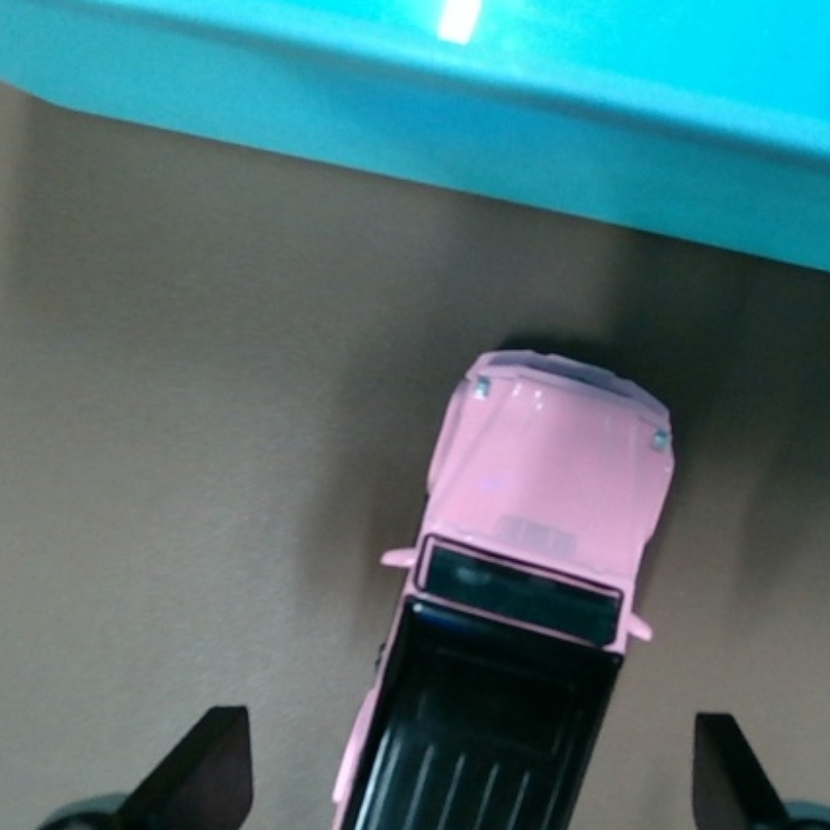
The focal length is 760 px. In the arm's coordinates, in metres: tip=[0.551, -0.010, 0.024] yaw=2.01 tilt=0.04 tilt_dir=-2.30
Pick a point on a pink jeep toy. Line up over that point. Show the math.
Pink jeep toy: at (469, 750)
Spot straight below the gripper: (478, 727)
Error right in the image: about -0.001 m
Error up in the image: about 0.006 m, ignoring height (the point only appears below the landing spot because of the viewpoint)
Image right, in the arm's axes = (cos(yaw), sin(yaw)) = (cos(2.01), sin(2.01)) = (-0.425, 0.905)
Image up, in the arm's axes = (-sin(yaw), cos(yaw)) = (-0.905, -0.425)
Move = error right * image right + error up * image up = -0.001 * (-0.425, 0.905) + 0.006 * (-0.905, -0.425) = (-0.005, -0.003) m
Goal = tip + move = (0.551, -0.010) + (-0.005, -0.003) = (0.546, -0.013) m
Length of the move = sqrt((-0.005)^2 + (-0.003)^2) = 0.006 m
Lined up to begin with (within 0.02 m)? 0.006 < 0.02, so yes
